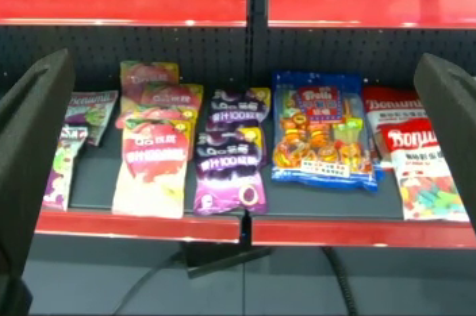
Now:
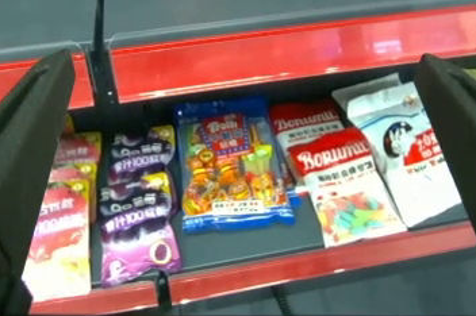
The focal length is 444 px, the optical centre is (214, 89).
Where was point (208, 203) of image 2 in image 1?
[298, 160]
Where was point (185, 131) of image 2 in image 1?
[282, 95]
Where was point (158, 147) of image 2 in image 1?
[254, 106]
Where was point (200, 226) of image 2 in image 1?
[288, 178]
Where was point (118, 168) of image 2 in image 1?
[216, 118]
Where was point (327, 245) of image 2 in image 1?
[406, 218]
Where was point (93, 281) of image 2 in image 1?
[186, 209]
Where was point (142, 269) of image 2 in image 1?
[231, 206]
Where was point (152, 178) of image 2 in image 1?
[246, 131]
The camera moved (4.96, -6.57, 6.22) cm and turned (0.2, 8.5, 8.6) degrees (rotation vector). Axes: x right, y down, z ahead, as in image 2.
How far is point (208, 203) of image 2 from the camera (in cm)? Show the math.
In image 1: (298, 160)
Lens distortion: small
With the camera's turn undone = (298, 160) rotated by (-0.2, -8.5, -8.6) degrees = (241, 152)
Shift in y = 152 − 203 = -51 px
Pixels from centre = 152 − 89 = 63 px
Depth = (focal length × move down − pixels from centre × move ahead) / shift = (444 × (-6.57) − 63 × 6.22) / (-51) = (-2917.08 − 391.86) / (-51) = -3308.94 / (-51) = 64.9 cm
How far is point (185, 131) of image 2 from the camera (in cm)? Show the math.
In image 1: (282, 95)
Lens distortion: small
With the camera's turn undone = (282, 95) rotated by (-0.2, -8.5, -8.6) degrees = (216, 91)
Shift in y = 91 − 131 = -40 px
Pixels from centre = 91 − 89 = 2 px
Depth = (focal length × move down − pixels from centre × move ahead) / shift = (444 × (-6.57) − 2 × 6.22) / (-40) = (-2917.08 − 12.44) / (-40) = -2929.52 / (-40) = 73.2 cm
